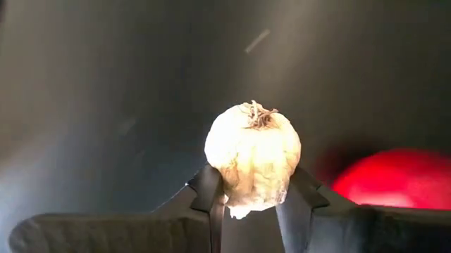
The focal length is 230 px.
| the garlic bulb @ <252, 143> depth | 84 mm |
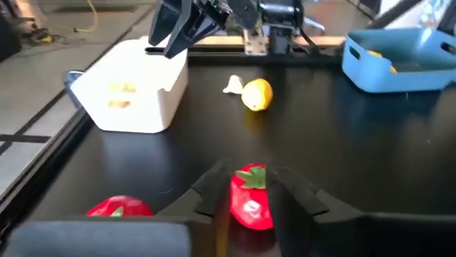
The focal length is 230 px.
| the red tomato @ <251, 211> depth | 224 mm |
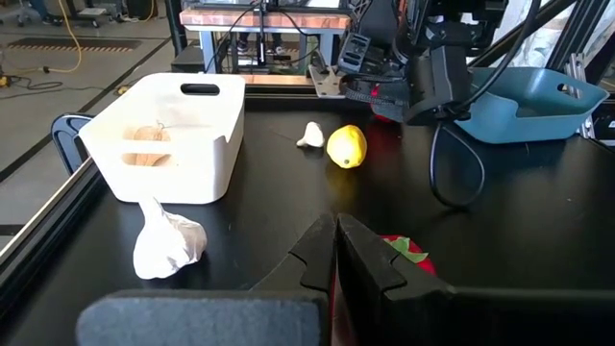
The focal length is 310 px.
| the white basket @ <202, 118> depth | 470 mm |
